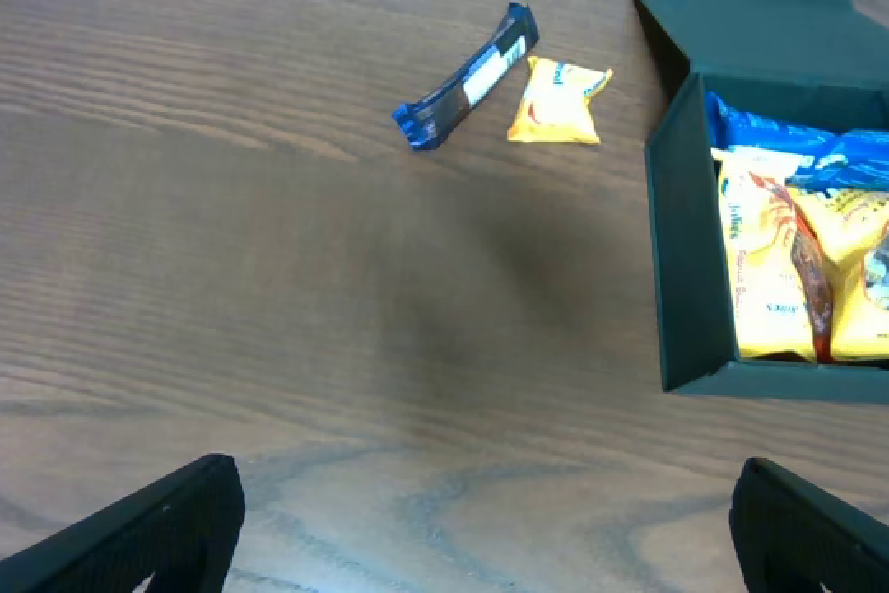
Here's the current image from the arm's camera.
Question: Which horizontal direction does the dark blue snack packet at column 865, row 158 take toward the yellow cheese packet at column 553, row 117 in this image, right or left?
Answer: left

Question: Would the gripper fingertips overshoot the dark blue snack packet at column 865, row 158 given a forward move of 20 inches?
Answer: yes

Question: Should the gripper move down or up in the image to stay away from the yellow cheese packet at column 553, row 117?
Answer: down

